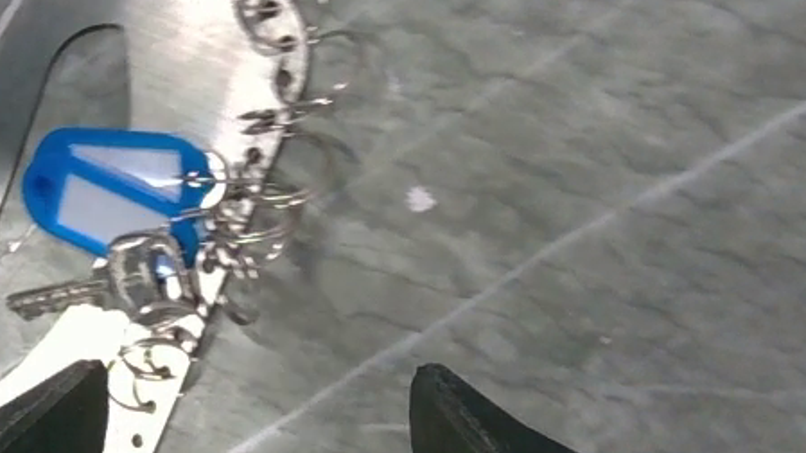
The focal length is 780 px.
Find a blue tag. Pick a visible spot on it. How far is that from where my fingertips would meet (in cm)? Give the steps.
Where the fingertips would meet: at (258, 380), depth ≈ 14.9 cm
Blue tag: at (103, 182), depth ≈ 19.7 cm
Ahead = object depth - fingertip depth = 19.7 - 14.9 = 4.8 cm
Right of the fingertips ≈ -4.1 cm
Down from the fingertips ≈ -4.4 cm
Straight-line distance = √(ahead² + right² + down²) = √(4.8² + (-4.1)² + (-4.4)²) = 7.7 cm
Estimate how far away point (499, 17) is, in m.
0.185
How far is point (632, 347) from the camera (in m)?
0.185
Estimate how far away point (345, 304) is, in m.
0.195
